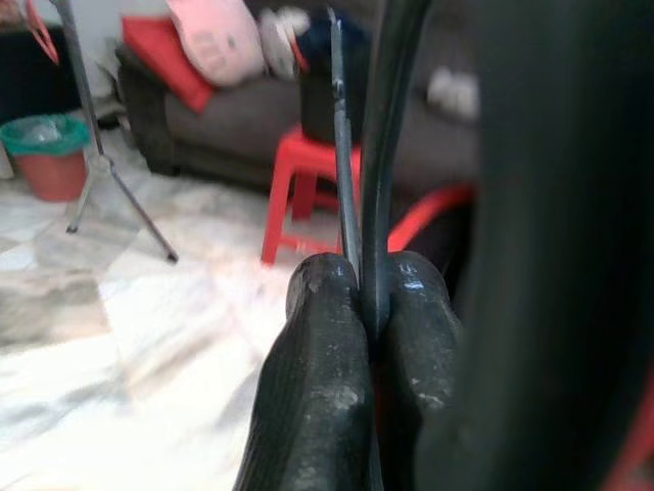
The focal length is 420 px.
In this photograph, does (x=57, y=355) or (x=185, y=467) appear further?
(x=57, y=355)

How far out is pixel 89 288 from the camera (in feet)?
3.846

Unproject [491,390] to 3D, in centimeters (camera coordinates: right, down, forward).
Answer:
(2.6, 2.3, 6.4)

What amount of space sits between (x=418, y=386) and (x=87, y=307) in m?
1.250

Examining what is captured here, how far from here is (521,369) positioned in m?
0.061

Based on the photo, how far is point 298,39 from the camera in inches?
39.18

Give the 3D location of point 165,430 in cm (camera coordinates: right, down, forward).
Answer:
(-34.7, 40.0, 87.8)

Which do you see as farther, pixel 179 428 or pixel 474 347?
pixel 179 428

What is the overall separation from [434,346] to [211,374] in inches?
39.88

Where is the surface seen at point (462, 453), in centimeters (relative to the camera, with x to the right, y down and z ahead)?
(2.2, 3.4, 6.6)

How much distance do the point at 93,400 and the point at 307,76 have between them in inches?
36.04

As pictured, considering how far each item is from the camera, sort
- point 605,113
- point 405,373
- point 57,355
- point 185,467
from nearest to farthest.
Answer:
1. point 605,113
2. point 405,373
3. point 185,467
4. point 57,355

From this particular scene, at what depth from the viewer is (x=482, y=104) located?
59mm

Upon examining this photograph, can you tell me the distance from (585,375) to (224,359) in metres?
1.050

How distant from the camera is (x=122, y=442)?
84.9 cm

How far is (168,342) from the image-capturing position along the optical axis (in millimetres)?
1053

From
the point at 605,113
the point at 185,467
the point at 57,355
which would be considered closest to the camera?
the point at 605,113

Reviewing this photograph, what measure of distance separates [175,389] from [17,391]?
0.334 m

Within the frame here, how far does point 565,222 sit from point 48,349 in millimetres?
1212

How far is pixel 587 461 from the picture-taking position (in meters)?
0.061

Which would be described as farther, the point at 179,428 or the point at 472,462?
the point at 179,428

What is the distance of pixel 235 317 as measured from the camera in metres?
1.141

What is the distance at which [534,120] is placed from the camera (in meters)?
0.054
